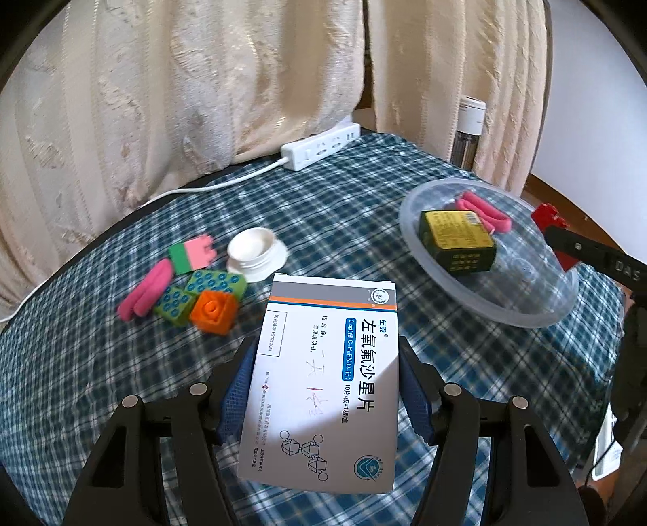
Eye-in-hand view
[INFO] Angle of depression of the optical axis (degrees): 46°
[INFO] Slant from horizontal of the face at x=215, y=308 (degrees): 5°
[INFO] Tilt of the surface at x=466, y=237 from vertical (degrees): 84°
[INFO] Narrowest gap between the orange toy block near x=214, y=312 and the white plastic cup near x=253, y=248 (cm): 3.8 centimeters
